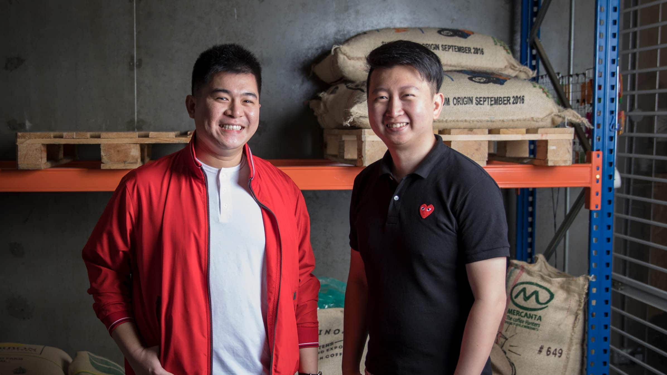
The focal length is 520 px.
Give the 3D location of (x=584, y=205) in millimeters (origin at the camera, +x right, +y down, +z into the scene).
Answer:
(1623, 116, 3338)

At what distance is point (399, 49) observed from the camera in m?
1.81

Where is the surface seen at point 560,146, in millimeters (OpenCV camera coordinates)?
(1398, -249, 3178)

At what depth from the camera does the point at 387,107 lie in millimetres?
1786

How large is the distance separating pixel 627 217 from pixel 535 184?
1030 mm

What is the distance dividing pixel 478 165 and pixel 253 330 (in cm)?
100

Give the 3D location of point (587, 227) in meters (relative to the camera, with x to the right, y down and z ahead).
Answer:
(2.23, 0.35, 4.54)

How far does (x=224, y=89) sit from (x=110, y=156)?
1349mm

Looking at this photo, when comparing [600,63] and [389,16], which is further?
[389,16]

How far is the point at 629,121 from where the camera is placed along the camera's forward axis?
4.29m

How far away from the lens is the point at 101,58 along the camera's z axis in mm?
3953

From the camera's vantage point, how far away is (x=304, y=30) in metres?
4.14

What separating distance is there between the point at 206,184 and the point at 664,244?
3777mm

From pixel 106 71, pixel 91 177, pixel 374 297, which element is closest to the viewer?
pixel 374 297

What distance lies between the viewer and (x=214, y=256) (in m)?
1.88

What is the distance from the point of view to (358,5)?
4191mm

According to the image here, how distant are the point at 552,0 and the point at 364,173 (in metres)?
3.27

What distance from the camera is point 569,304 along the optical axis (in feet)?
10.8

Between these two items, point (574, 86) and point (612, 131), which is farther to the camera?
point (574, 86)

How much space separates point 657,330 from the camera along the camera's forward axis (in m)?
4.23

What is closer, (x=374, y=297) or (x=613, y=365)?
(x=374, y=297)

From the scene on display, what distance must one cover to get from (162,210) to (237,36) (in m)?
2.52

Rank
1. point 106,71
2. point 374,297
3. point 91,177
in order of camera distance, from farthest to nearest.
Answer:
point 106,71 → point 91,177 → point 374,297
